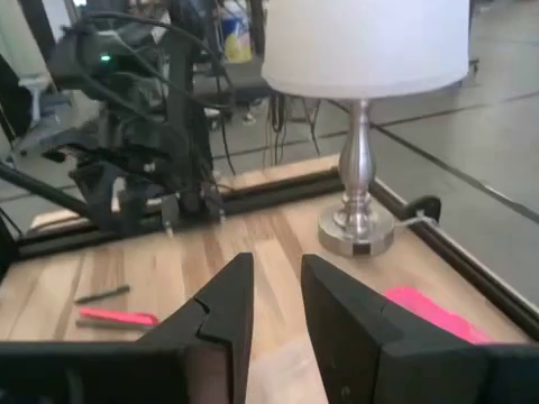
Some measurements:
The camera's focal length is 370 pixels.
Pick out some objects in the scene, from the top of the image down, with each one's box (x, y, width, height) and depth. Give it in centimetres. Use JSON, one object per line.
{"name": "silver table lamp", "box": [263, 0, 206, 256], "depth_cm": 39.4}
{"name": "office chair", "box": [193, 0, 82, 105], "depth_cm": 113.7}
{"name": "pink object", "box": [80, 307, 79, 18], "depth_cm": 52.0}

